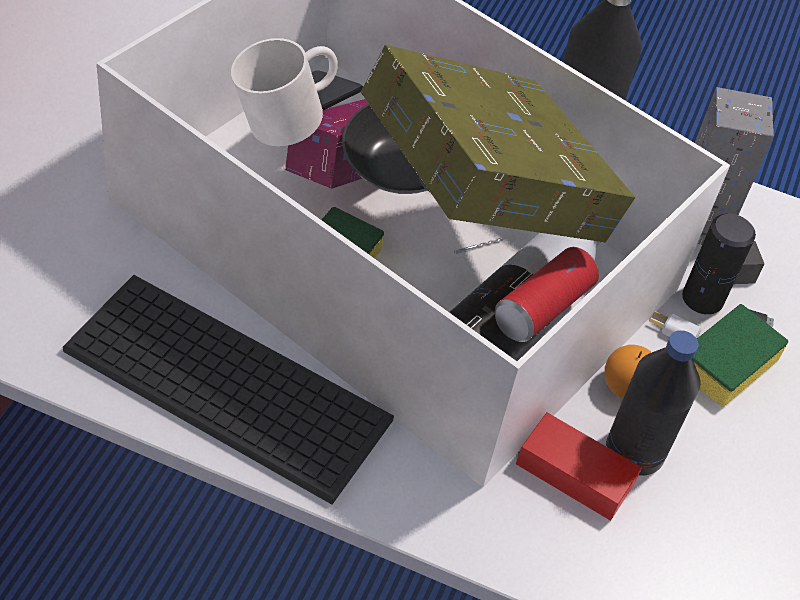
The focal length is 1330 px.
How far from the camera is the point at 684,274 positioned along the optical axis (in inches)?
66.25

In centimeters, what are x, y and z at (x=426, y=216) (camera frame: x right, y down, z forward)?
(3.4, -10.6, 169.4)

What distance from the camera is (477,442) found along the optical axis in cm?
140.6

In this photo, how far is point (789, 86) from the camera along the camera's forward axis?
3.355 meters

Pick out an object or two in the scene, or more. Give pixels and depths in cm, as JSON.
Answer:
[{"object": "can", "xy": [718, 263], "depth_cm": 156.9}, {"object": "mug", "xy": [287, 103], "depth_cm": 151.6}]

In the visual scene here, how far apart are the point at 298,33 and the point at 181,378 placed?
544 mm

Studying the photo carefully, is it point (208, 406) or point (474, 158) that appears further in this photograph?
point (208, 406)

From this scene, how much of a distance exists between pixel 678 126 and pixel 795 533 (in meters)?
1.897

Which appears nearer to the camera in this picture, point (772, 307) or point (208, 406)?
point (208, 406)

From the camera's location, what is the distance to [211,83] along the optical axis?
168.2cm

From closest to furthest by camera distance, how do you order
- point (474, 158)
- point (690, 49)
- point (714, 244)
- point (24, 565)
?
point (474, 158), point (714, 244), point (24, 565), point (690, 49)

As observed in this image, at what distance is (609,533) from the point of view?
4.697 feet

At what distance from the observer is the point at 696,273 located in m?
1.607

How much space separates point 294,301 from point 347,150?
0.639 ft

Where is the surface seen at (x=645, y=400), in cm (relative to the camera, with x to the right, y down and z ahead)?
(25.6, 10.5, 138.8)

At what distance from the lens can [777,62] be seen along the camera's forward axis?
341.0 centimetres

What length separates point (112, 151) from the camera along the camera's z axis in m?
1.583

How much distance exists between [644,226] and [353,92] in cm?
41.0
